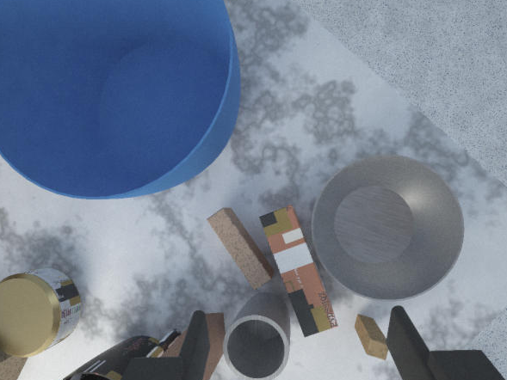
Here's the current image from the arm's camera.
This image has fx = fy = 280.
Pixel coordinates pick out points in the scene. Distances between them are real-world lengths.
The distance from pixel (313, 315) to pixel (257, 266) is 6.5 cm.
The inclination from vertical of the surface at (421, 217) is 39°.
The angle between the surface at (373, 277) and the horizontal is 55°.
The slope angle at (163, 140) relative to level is 0°.
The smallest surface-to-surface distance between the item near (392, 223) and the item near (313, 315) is 0.5 cm.
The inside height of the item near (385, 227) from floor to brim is 3.9 cm.
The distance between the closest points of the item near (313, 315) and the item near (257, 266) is 1.2 cm.
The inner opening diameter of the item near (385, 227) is 12.1 cm.
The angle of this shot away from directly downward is 10°.
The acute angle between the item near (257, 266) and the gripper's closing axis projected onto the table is 56°.
